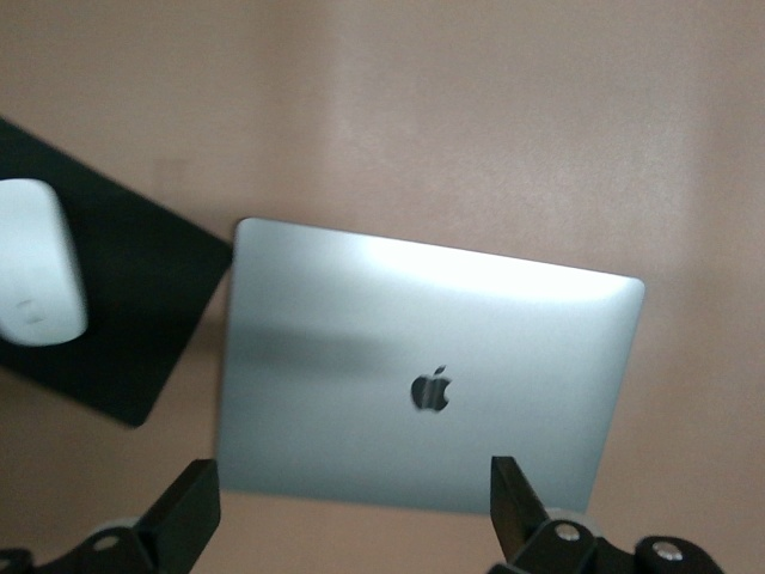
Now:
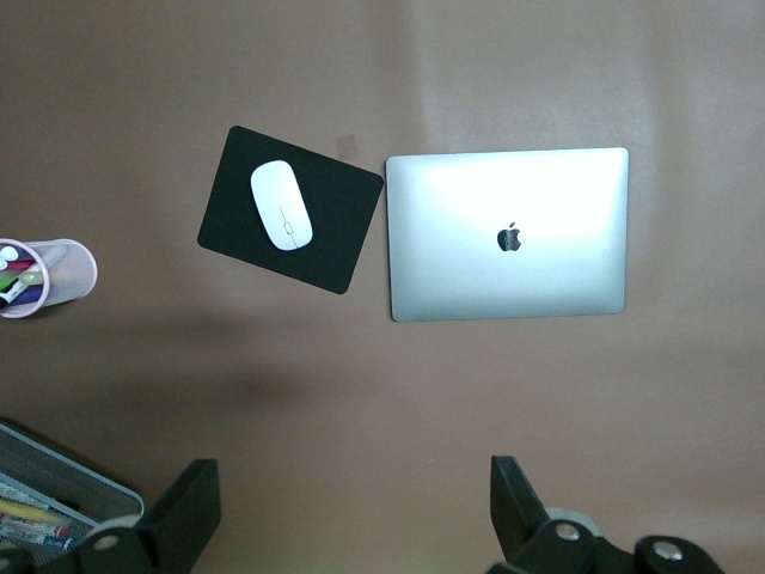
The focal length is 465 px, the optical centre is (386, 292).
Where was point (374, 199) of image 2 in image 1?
[212, 280]
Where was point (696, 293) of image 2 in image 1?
[692, 509]
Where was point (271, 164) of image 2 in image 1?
[17, 185]
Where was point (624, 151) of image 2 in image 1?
[638, 284]
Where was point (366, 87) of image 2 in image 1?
[225, 81]
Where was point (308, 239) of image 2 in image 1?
[77, 332]
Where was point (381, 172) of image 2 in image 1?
[230, 239]
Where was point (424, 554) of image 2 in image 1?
out of view
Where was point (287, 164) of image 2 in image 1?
[50, 189]
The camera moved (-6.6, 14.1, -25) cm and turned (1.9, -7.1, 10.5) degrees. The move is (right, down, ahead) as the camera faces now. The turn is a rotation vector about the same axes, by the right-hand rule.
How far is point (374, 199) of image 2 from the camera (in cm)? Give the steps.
In image 1: (212, 280)
Lens distortion: small
With the camera's turn undone = (212, 280) rotated by (-1.9, 7.1, -10.5) degrees = (277, 321)
Parallax in y = 321 − 199 = 122 px
Pixels from centre = 321 − 292 = 29 px
Depth = (focal length × move down − pixels from centre × move ahead) ÷ parallax = (465 × 14.1 − 29 × (-25)) ÷ 122 = (6556.5 − (-725)) ÷ 122 = 7281.5 ÷ 122 = 59.7 cm
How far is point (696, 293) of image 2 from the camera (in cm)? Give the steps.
In image 1: (692, 509)
Lens distortion: small
With the camera's turn undone = (692, 509) rotated by (-1.9, 7.1, -10.5) degrees = (830, 479)
Parallax in y = 479 − 293 = 186 px
Pixels from centre = 479 − 292 = 187 px
Depth = (focal length × move down − pixels from centre × move ahead) ÷ parallax = (465 × 14.1 − 187 × (-25)) ÷ 186 = (6556.5 − (-4675)) ÷ 186 = 11231.5 ÷ 186 = 60.4 cm
